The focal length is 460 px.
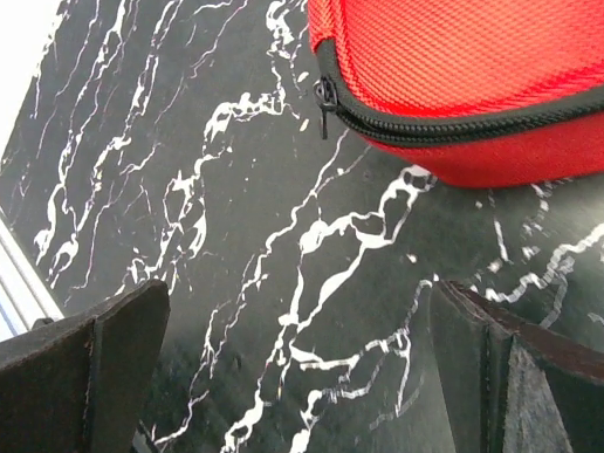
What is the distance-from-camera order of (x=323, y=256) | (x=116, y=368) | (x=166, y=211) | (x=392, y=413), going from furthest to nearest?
1. (x=166, y=211)
2. (x=323, y=256)
3. (x=392, y=413)
4. (x=116, y=368)

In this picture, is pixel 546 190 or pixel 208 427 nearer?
pixel 546 190

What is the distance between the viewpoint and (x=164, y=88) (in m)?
0.334

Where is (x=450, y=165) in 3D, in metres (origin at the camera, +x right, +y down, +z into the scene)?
(0.051, -0.021, 0.157)

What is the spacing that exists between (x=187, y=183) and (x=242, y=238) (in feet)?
0.206

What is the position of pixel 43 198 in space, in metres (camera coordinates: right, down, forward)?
(-0.229, -0.025, 0.416)

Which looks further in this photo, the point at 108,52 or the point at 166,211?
the point at 108,52

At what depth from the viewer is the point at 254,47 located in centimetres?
28.8

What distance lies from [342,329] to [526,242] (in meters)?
0.099

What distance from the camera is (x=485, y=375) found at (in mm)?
98

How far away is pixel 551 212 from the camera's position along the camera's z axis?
0.186 meters

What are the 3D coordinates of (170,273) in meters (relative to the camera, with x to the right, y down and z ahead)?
(-0.089, 0.032, 0.315)

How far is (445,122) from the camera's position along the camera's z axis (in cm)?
12.4

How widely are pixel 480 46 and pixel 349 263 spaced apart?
0.453 feet

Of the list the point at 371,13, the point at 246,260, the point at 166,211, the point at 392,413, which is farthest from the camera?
the point at 166,211

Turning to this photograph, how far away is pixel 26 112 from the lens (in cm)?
44.8

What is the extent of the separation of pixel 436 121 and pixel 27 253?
16.58 inches

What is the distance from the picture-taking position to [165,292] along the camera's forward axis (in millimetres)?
147

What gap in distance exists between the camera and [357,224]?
237 millimetres

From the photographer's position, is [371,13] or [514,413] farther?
[371,13]

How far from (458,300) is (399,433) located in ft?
0.410

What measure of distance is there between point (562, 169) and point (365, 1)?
0.093m

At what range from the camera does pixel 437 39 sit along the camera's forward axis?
0.127 m
